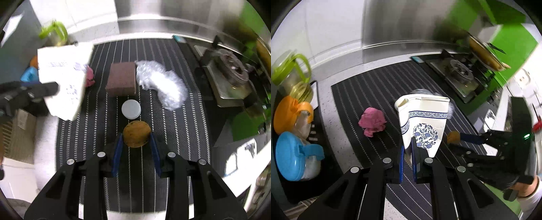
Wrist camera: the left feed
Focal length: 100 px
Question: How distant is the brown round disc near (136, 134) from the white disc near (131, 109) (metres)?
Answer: about 0.061 m

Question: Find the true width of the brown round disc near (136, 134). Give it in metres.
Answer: about 0.034 m

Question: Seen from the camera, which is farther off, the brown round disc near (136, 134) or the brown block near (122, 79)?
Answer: the brown block

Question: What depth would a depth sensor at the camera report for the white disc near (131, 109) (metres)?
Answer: about 0.170 m

